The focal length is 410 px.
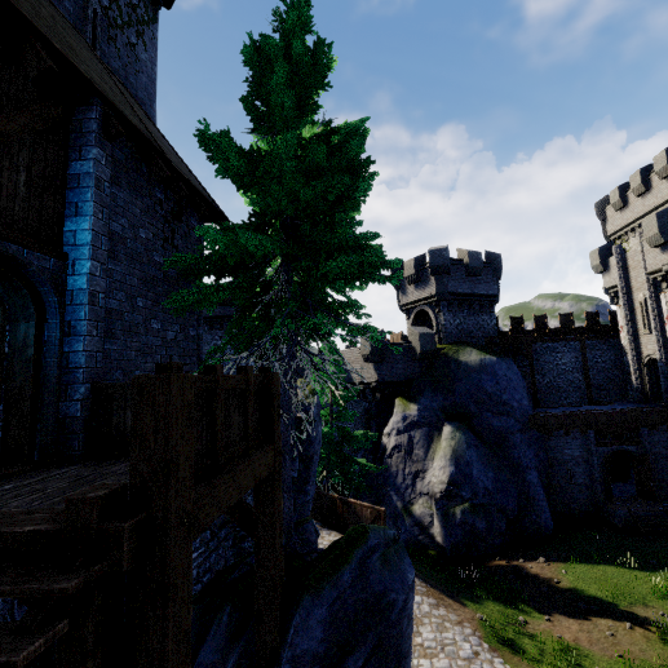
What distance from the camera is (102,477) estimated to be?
5249 mm

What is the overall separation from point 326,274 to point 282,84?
427 centimetres

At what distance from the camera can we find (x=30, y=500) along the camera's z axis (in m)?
4.34

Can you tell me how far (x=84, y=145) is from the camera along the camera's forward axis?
23.0 feet

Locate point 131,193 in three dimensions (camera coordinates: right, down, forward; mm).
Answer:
(-4144, -2939, 8715)

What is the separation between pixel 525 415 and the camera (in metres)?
24.4

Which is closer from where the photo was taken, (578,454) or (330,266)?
(330,266)

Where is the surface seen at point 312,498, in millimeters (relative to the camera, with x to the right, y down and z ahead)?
(-634, 5222, 13781)

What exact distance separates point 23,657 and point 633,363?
33574 mm

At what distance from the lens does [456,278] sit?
2881 centimetres

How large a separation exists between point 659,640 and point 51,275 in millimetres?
19481

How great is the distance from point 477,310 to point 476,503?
45.9ft

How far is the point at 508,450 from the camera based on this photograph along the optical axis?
916 inches

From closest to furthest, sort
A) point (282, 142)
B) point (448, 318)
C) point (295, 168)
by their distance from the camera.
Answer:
1. point (282, 142)
2. point (295, 168)
3. point (448, 318)

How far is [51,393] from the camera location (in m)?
6.33

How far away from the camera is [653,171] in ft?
95.2

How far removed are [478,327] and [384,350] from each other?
7.55m

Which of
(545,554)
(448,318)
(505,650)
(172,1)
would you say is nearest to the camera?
(505,650)

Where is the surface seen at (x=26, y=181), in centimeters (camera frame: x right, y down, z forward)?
(-440, -222, 620)

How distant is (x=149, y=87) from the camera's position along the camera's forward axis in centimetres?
1529

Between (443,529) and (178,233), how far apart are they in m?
18.7

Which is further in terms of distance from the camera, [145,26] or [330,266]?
[145,26]

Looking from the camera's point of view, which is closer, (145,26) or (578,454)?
(145,26)
